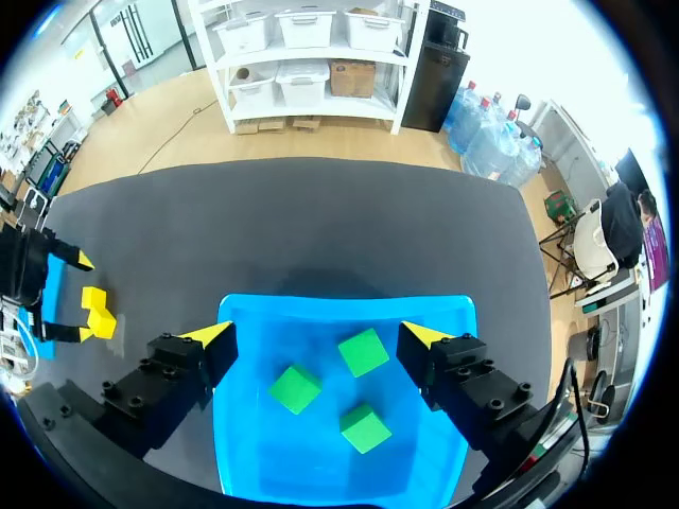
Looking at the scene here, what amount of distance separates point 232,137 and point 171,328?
1.437 meters

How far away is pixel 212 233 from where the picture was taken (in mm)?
225

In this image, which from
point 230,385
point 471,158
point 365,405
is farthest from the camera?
point 471,158

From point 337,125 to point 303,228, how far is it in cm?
130.7

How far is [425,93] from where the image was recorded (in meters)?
1.023

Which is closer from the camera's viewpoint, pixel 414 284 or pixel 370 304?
pixel 370 304

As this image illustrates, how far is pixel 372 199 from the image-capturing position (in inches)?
9.50

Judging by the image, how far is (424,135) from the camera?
1.272m

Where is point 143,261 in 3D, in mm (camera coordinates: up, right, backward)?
(-17, -228, -212)

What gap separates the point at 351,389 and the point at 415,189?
0.227 metres

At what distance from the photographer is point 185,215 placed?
235 mm

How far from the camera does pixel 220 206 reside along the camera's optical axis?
0.239 metres

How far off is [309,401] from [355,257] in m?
0.137

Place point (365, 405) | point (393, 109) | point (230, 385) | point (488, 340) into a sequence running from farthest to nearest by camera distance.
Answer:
1. point (393, 109)
2. point (488, 340)
3. point (365, 405)
4. point (230, 385)

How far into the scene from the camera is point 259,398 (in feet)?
0.522

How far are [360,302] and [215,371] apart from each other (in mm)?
86

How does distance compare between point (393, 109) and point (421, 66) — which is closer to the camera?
point (421, 66)

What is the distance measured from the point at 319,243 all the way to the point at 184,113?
215.9 cm

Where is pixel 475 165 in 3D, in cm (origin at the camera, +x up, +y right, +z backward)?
(47.4, 86.7, -102.7)

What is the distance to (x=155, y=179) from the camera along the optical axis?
0.262m

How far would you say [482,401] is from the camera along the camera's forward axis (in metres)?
0.042

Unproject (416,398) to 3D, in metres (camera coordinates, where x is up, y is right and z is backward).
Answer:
(-0.139, 0.083, -0.160)

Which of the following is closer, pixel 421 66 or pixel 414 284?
pixel 414 284
